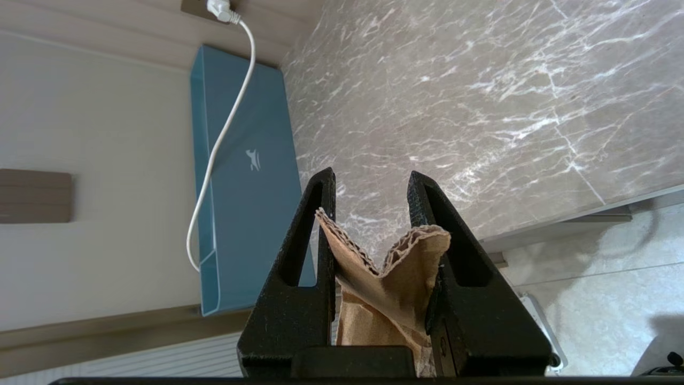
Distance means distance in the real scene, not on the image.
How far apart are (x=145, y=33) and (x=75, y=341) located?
60.9cm

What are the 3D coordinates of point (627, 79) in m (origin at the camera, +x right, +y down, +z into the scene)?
(0.241, -0.097, 0.289)

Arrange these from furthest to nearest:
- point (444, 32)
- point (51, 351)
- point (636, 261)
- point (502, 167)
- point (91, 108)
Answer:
point (636, 261) → point (91, 108) → point (51, 351) → point (444, 32) → point (502, 167)

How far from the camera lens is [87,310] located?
1.917 feet

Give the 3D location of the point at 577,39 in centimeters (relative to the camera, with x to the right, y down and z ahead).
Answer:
(22.2, -14.4, 32.1)

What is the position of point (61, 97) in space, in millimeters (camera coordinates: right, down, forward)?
(-563, -191, 685)

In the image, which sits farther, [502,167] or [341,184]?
[341,184]

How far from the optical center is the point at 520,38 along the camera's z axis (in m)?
0.367

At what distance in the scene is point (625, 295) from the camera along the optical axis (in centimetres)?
99.0

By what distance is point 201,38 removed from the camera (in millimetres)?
758

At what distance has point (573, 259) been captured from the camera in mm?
1103

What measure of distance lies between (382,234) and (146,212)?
0.486m

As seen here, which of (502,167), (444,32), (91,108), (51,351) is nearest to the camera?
(502,167)

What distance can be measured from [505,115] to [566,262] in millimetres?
979

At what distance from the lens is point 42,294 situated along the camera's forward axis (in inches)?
22.11

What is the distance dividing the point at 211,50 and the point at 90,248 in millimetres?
470

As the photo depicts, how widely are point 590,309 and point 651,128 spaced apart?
1.029 m

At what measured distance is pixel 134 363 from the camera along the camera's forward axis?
2.111ft

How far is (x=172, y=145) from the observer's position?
0.770m

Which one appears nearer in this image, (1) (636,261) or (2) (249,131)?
(2) (249,131)

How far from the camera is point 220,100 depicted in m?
0.717

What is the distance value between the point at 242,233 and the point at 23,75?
534 millimetres

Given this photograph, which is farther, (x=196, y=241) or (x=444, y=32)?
(x=196, y=241)
